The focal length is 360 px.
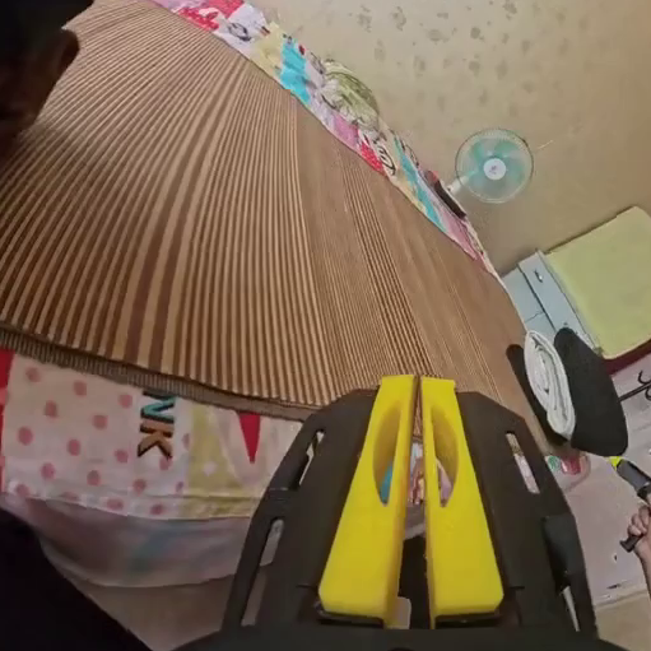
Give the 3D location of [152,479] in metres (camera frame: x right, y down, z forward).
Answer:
(-0.128, 0.101, 0.231)

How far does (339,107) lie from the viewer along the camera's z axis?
1.256 metres

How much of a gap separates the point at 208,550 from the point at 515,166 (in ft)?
6.656

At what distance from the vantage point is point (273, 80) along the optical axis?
83.9cm

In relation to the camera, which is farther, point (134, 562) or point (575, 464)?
point (575, 464)

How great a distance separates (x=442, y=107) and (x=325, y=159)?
1459mm

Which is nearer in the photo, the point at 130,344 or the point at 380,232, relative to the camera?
the point at 130,344

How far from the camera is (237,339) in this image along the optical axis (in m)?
0.330

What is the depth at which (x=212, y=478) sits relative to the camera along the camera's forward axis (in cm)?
25.5

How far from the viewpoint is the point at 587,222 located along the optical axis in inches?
93.30

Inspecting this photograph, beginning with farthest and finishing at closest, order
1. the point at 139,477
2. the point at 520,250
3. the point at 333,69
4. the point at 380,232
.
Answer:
the point at 520,250 → the point at 333,69 → the point at 380,232 → the point at 139,477

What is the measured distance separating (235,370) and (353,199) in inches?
22.29

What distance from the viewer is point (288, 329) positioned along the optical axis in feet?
1.253

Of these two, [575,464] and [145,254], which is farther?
[575,464]

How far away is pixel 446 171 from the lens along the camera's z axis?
2.095 meters

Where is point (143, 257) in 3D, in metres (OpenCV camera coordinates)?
(-0.165, -0.063, 0.310)

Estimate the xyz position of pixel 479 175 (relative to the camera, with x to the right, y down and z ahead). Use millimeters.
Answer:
(783, -846, 1762)

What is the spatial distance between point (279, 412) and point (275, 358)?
0.057 m

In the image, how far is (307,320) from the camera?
410 mm

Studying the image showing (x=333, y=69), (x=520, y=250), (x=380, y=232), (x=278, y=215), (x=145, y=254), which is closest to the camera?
(x=145, y=254)

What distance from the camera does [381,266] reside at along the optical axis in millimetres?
670

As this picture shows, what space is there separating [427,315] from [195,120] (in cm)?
53.8

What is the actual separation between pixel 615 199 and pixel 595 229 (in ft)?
1.044
